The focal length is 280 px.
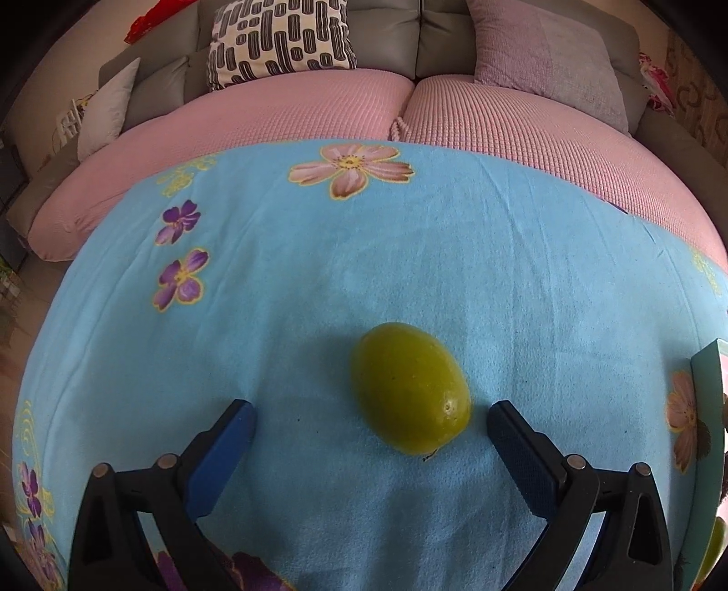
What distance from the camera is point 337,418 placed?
0.104 m

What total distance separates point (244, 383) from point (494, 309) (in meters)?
0.120

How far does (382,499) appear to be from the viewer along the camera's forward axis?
8.9 cm

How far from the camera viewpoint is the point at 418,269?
0.136 meters

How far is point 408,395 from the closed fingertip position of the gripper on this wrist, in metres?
0.050

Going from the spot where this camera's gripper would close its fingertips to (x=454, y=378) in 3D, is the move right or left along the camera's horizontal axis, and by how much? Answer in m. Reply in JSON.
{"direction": "right", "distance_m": 0.029}

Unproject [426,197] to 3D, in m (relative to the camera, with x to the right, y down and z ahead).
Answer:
(0.036, -0.078, 0.163)

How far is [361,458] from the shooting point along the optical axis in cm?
9.7

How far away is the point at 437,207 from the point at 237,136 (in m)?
0.298

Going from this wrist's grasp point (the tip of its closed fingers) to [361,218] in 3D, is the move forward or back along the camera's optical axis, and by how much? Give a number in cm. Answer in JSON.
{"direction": "forward", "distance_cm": 2.3}

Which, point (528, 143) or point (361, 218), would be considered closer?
point (361, 218)

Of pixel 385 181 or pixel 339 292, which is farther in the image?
pixel 385 181

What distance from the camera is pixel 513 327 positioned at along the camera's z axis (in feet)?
0.395

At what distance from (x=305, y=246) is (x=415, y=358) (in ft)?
0.299

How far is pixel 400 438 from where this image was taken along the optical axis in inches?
3.26

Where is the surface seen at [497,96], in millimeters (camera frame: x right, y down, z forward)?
(220, -385, 324)

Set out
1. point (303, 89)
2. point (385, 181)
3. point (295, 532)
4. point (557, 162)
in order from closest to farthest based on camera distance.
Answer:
point (295, 532) → point (385, 181) → point (557, 162) → point (303, 89)

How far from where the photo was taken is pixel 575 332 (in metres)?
0.117

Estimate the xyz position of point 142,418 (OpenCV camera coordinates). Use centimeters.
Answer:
(-11.2, 4.9, 9.8)

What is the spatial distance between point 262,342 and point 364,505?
0.082m

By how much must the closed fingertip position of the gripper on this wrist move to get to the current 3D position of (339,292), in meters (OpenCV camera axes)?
(-0.014, -0.048, 0.001)

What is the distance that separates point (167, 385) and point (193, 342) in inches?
1.04

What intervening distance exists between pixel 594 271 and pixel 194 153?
1.500ft

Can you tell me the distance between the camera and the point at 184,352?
0.116 metres

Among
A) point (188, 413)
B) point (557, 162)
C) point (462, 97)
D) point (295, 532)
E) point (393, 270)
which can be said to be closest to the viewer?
point (295, 532)

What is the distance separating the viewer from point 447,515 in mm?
84
